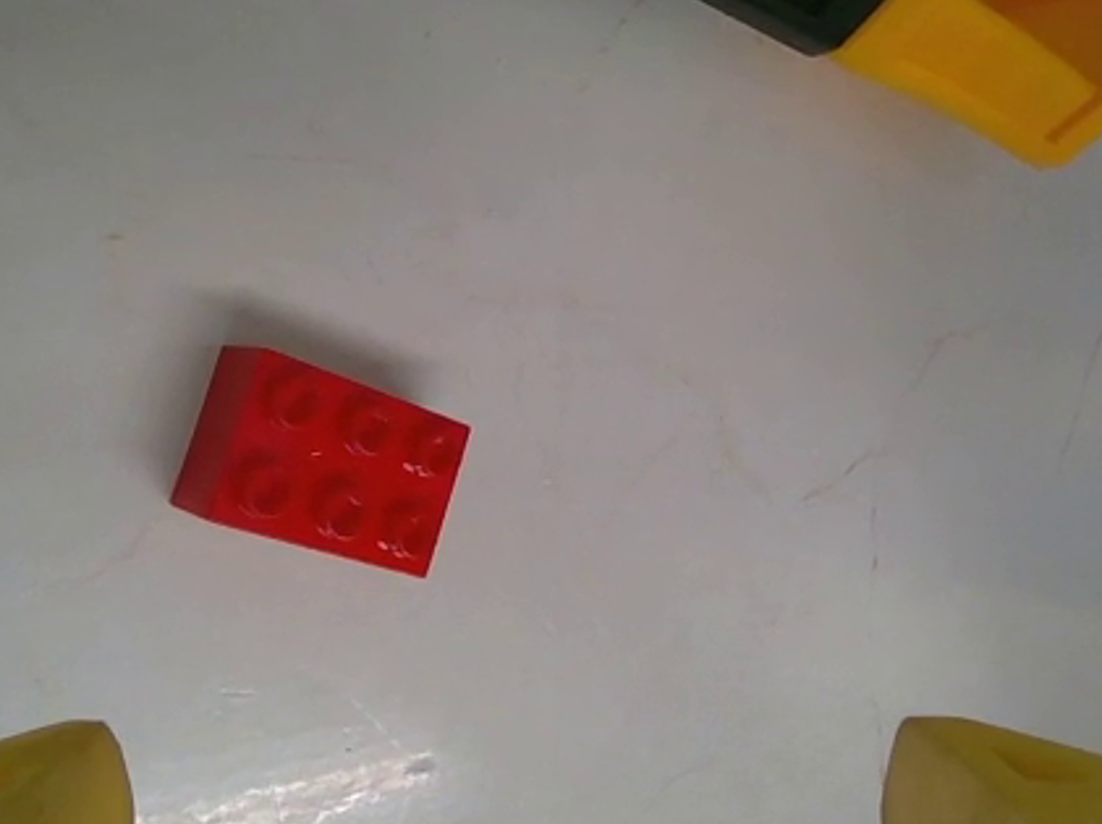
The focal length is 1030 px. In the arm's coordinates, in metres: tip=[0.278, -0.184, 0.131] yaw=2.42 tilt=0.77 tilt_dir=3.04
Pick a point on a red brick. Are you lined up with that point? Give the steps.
Red brick: at (320, 459)
Going straight down, the gripper lands at: (108, 570)
Offset right in the image ≈ 0.032 m
Offset up in the image ≈ 0.020 m
Image right, in the arm's axes = (cos(yaw), sin(yaw)) = (cos(2.42), sin(2.42)) = (-0.751, 0.661)
Image up, in the arm's axes = (-sin(yaw), cos(yaw)) = (-0.661, -0.751)
Move = offset right × image right + offset up × image up = 0.032 × (-0.751, 0.661) + 0.020 × (-0.661, -0.751) = (-0.037, 0.006) m
New position = tip + move = (0.278, -0.184) + (-0.037, 0.006) = (0.241, -0.178) m
Distance to move = √((-0.037)² + 0.006²) = 0.037 m
Lined up (within 0.02 m)? 0.037 ≥ 0.02, so no
